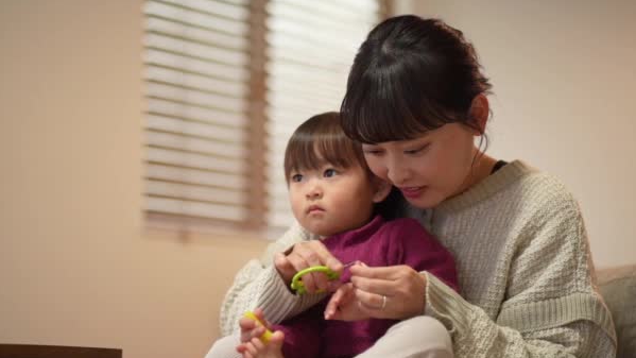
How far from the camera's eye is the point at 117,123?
2.17 m

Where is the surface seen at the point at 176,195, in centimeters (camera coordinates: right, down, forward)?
(-42, 5, 231)

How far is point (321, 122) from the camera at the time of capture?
60.8 inches

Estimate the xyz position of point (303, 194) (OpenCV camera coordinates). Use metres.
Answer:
(-0.03, 0.03, 1.48)

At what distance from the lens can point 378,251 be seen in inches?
53.4

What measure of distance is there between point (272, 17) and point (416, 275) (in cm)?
169

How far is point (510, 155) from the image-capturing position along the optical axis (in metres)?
2.60

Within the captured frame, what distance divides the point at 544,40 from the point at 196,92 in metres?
1.12

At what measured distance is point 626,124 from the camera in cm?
223

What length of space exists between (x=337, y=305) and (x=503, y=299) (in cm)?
38

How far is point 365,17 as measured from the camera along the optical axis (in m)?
2.96

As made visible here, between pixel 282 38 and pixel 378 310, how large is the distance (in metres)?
1.73

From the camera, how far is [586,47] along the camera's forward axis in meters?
2.35

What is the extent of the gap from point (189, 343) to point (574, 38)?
1481 mm

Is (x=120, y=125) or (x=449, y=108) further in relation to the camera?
(x=120, y=125)

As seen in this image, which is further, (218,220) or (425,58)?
(218,220)

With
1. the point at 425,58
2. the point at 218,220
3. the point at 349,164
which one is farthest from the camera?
the point at 218,220

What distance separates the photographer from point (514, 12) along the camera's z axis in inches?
103

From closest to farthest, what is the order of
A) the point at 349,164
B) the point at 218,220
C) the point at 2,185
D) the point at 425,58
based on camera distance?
the point at 425,58, the point at 349,164, the point at 2,185, the point at 218,220

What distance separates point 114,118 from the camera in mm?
2168

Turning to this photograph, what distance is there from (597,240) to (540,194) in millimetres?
1016

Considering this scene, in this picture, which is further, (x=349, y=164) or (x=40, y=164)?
(x=40, y=164)

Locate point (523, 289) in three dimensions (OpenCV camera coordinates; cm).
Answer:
(35, 19, 134)
